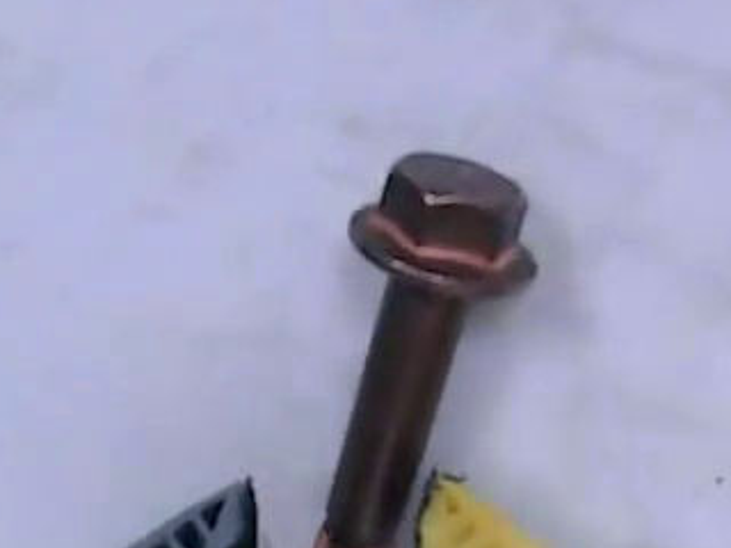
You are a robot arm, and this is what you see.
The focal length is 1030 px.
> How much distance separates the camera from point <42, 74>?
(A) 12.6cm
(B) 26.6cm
A
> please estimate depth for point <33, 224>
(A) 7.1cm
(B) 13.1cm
B
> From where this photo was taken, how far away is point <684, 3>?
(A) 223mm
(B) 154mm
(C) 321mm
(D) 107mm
D
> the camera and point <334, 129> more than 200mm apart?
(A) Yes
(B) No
B
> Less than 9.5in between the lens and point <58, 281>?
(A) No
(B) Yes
B
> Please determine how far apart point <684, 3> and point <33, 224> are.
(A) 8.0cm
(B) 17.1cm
A
